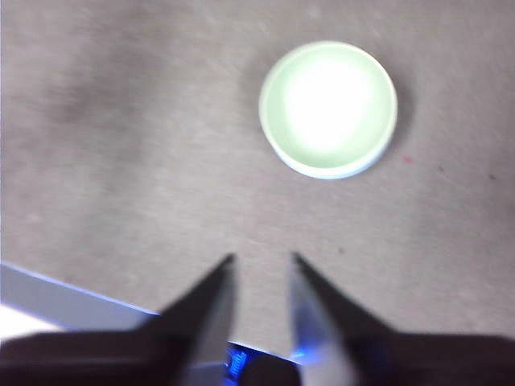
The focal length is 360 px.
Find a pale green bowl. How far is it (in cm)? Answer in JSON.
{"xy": [327, 105], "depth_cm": 45.4}
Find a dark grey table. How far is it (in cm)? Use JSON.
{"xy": [121, 145], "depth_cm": 50.4}
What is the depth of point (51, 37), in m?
0.579
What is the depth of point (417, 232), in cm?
40.6
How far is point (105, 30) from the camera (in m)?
0.563
